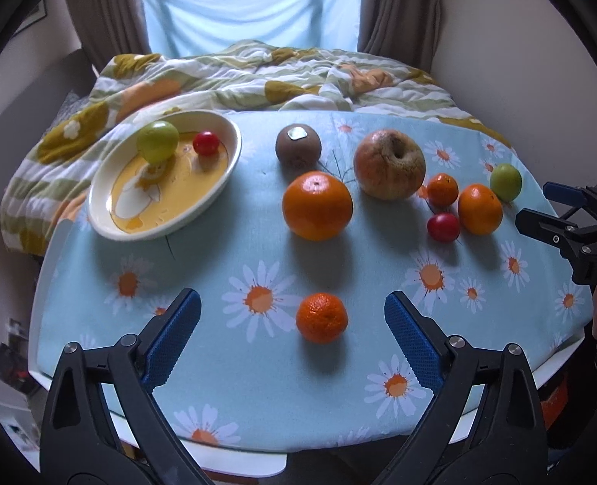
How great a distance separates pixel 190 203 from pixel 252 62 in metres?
0.932

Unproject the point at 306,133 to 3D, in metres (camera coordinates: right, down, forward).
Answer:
(0.008, -0.113, 0.227)

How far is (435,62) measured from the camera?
872 millimetres

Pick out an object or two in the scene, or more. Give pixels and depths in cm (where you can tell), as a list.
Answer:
- yellow duck bowl (104,222): 19.1 cm
- red tomato (206,143): 23.3 cm
- table (257,463)
- kiwi (298,147): 22.3 cm
- green fruit (158,141): 21.4 cm
- apple (389,164): 18.2 cm

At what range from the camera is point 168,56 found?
0.986 meters

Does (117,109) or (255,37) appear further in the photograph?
(255,37)

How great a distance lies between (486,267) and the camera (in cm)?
19.4

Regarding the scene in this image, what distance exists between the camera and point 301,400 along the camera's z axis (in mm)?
146

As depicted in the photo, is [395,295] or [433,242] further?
[433,242]

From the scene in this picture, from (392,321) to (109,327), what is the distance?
0.776ft

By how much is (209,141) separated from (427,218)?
0.833 feet

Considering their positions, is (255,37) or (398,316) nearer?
(398,316)

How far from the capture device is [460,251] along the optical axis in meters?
0.203

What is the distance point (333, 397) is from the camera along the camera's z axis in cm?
14.6

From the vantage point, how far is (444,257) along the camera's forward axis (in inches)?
7.90

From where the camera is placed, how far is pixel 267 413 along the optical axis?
0.140m

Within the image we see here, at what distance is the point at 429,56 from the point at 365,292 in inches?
58.22

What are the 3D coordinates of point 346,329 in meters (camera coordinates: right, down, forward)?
(0.037, 0.068, 0.173)
